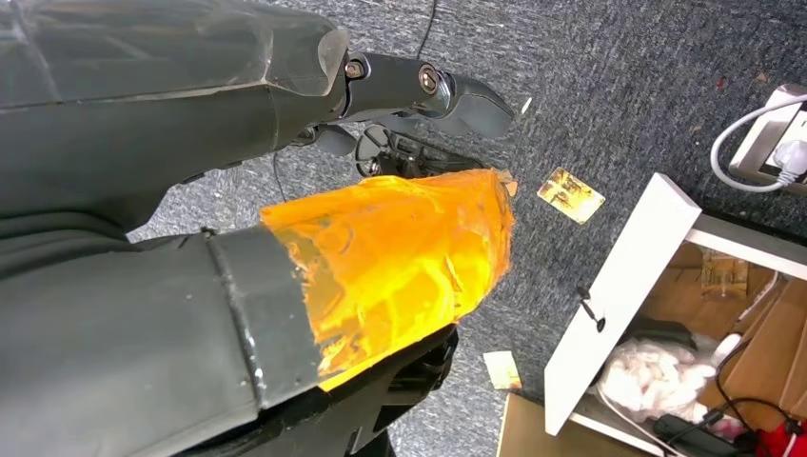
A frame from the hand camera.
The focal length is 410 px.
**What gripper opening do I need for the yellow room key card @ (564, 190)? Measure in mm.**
roughly 52 mm

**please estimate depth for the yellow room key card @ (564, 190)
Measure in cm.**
roughly 63.0 cm

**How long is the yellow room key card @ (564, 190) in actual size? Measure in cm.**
roughly 8.6 cm

